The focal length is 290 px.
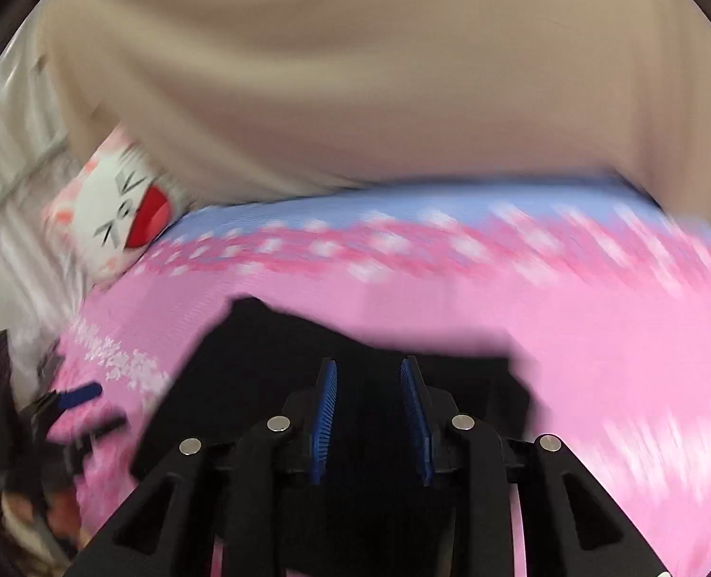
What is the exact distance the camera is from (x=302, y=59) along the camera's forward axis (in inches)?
10.43

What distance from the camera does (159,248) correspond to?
24.79 inches

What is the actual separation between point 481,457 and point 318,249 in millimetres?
378

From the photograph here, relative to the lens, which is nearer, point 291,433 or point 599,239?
point 291,433

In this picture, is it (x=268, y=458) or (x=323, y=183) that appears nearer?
(x=268, y=458)

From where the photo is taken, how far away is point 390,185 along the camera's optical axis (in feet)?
1.525

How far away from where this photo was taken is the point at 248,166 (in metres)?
0.497

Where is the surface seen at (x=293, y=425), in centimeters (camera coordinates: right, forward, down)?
(-1.9, 7.9, 4.0)

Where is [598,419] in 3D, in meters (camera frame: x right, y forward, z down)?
(0.186, 0.151, 0.100)

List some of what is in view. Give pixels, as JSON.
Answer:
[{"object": "pants", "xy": [289, 355]}]

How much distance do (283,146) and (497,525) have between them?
475 millimetres

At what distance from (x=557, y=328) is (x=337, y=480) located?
0.742 feet

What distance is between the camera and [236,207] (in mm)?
631

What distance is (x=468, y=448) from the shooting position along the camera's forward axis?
0.066 meters

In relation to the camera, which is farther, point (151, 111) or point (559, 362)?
point (151, 111)

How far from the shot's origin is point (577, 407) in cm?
16.6

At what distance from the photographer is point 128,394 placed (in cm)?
30.1

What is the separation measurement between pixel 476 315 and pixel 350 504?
7.81 inches
